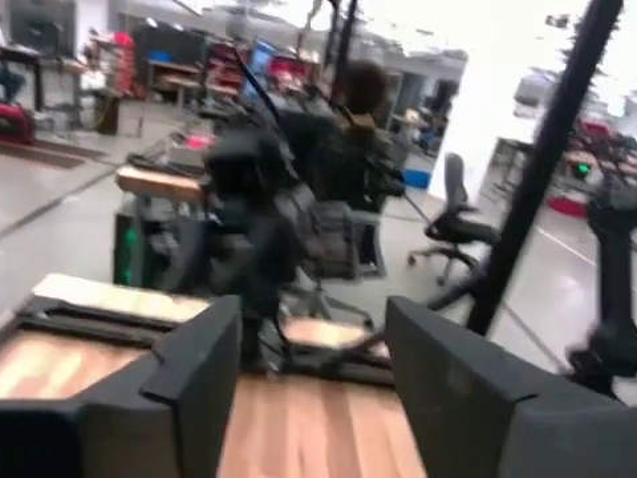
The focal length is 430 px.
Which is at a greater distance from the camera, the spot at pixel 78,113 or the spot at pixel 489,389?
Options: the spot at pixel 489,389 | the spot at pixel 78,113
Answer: the spot at pixel 78,113
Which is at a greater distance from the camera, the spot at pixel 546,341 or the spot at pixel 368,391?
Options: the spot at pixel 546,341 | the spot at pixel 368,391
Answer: the spot at pixel 546,341
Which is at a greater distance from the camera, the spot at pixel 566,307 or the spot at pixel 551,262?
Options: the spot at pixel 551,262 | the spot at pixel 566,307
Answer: the spot at pixel 551,262
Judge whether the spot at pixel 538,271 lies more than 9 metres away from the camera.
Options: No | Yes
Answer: No
